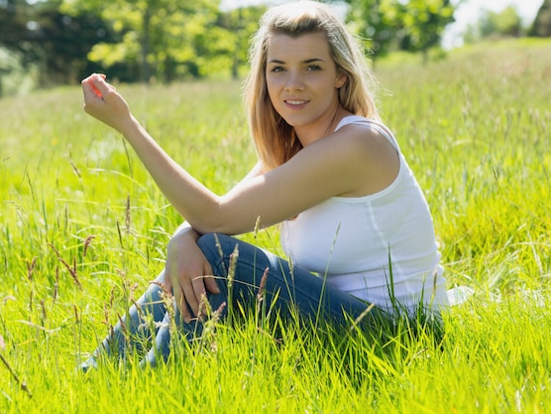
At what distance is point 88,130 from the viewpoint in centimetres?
753

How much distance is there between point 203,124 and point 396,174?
426 centimetres

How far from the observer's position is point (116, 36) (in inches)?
1393

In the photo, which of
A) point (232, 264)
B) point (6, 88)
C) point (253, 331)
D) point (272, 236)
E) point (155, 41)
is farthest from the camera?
point (6, 88)

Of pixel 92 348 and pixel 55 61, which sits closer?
pixel 92 348

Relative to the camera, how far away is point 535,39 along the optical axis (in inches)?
1517

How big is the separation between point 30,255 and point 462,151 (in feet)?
8.35

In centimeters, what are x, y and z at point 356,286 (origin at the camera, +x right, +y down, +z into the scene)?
(29, 28, 237)

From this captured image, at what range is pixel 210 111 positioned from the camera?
8.24m

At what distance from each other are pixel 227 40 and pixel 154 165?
3279 centimetres

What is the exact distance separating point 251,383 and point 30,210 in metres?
2.23

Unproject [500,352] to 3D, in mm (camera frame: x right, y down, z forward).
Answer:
(607, 392, 1815)

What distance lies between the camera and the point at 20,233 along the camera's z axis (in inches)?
140

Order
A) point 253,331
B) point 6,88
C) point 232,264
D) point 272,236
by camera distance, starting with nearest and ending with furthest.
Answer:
point 232,264 → point 253,331 → point 272,236 → point 6,88

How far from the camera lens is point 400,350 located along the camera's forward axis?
1.99 meters

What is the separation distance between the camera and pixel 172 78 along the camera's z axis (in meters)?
38.3

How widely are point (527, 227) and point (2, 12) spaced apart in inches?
1363

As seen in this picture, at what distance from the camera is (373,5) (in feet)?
107

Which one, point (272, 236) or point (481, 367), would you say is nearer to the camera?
point (481, 367)

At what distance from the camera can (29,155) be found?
22.7 ft

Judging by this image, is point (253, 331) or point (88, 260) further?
point (88, 260)

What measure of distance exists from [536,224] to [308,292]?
1401mm

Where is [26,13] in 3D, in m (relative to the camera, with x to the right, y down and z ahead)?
(-12.62, -9.78, 33.62)
